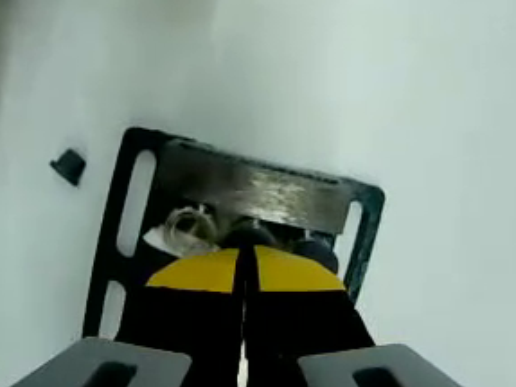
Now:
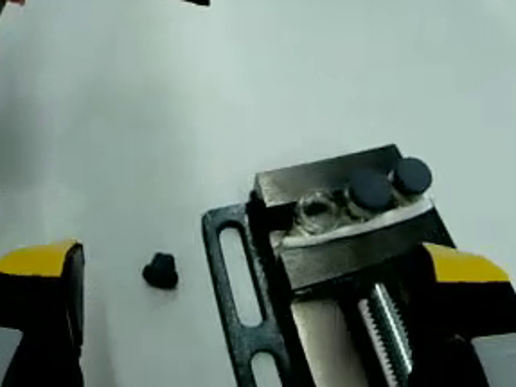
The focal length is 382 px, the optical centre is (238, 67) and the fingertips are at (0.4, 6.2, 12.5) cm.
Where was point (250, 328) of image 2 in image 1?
[121, 256]
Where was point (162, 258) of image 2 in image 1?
[71, 157]
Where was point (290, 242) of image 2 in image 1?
[154, 240]
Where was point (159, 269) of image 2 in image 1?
[64, 167]
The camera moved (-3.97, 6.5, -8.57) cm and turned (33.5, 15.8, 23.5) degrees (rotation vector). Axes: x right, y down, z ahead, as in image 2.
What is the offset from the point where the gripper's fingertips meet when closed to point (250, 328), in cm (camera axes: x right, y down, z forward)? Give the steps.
Match in image 1: (121, 256)
Lens distortion: large, but it mostly cancels out here
Corrected for the turn = (121, 256) rotated by (-33.5, -15.8, -23.5) degrees = (83, 948)
Parallax in y = 948 - 328 = 620 px
Pixels from centre = 948 - 67 = 881 px
Depth = (focal length · move down - pixels from centre · move ahead) / parallax = (382 · 6.5 - 881 · (-8.57)) / 620 = (2483 - (-7550.17)) / 620 = 10033.17 / 620 = 16.2 cm
Right of the camera ≈ 0.6 cm
Down from the camera ≈ 13.3 cm
Offset = (right, down, depth) - fingertips = (0.6, 13.3, 16.2) - (0.4, 6.2, 12.5) = (0.2, 7.1, 3.7) cm
Is that point where the fingertips would close? no
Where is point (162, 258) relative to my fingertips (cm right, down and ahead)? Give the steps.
Match in image 1: (71, 157)
Lens distortion: large, but it mostly cancels out here
Corrected for the turn = (71, 157) rotated by (-33.5, -15.8, -23.5) degrees = (-62, 709)
Parallax in y = 709 - 258 = 451 px
Pixels from centre = 709 - 67 = 642 px
Depth = (focal length · move down - pixels from centre · move ahead) / parallax = (382 · 6.5 - 642 · (-8.57)) / 451 = (2483 - (-5501.94)) / 451 = 7984.94 / 451 = 17.7 cm
Right of the camera ≈ -3.9 cm
Down from the camera ≈ 9.8 cm
Offset = (right, down, depth) - fingertips = (-3.9, 9.8, 17.7) - (0.4, 6.2, 12.5) = (-4.3, 3.6, 5.2) cm
Is that point where the fingertips would close? no
